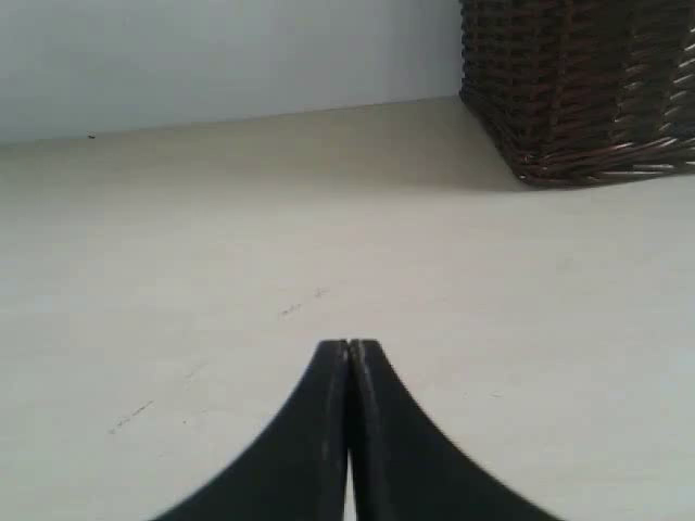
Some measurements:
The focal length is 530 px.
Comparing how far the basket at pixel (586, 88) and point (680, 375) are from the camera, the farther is the basket at pixel (586, 88).
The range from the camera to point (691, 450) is 26.7 centimetres.
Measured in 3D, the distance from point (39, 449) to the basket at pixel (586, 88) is 43.8 centimetres.
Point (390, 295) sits 37.8 centimetres from the camera.
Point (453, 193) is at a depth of 48.1 centimetres.
